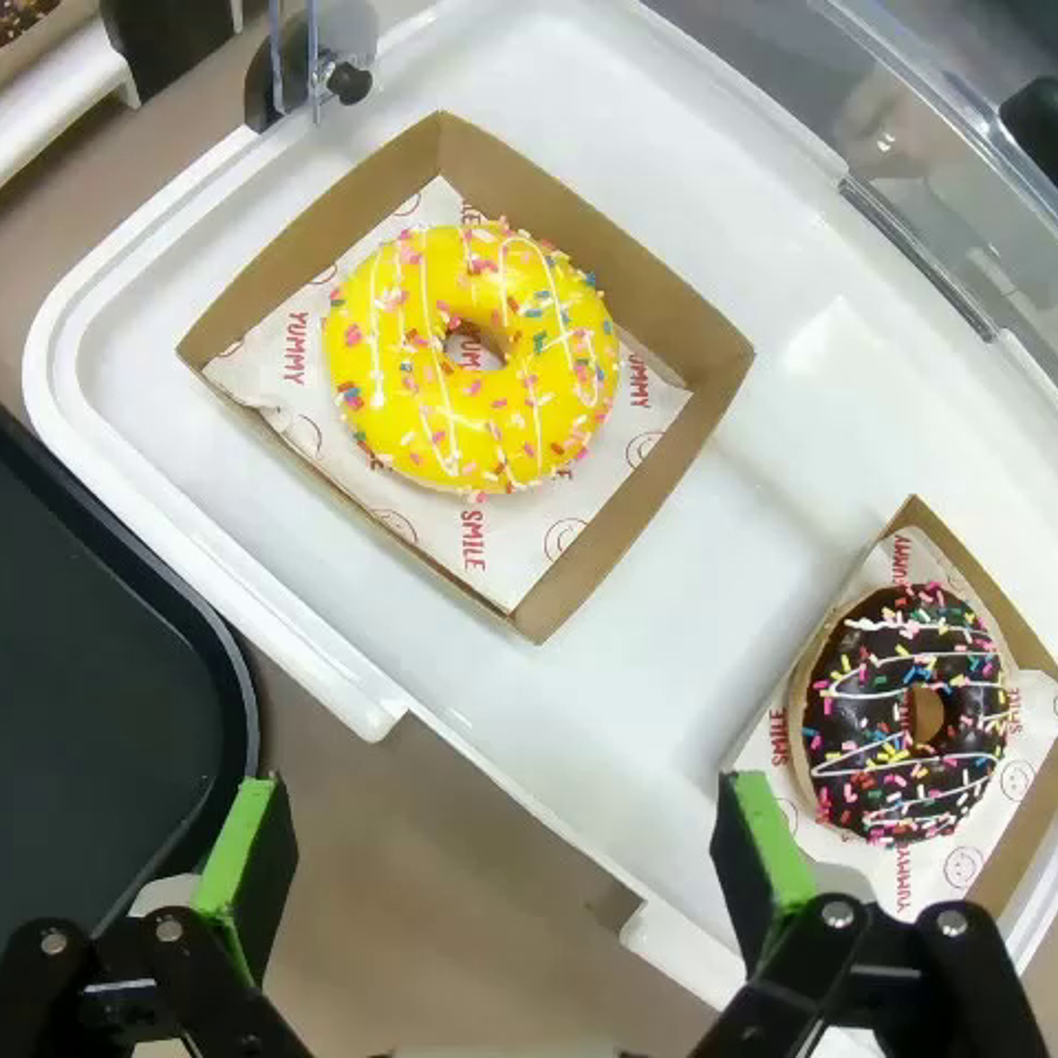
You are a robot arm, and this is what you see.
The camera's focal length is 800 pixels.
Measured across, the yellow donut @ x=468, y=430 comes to 8.8 cm.
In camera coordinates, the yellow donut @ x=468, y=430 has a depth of 22.3 cm.
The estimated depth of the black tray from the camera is 22.5 cm.
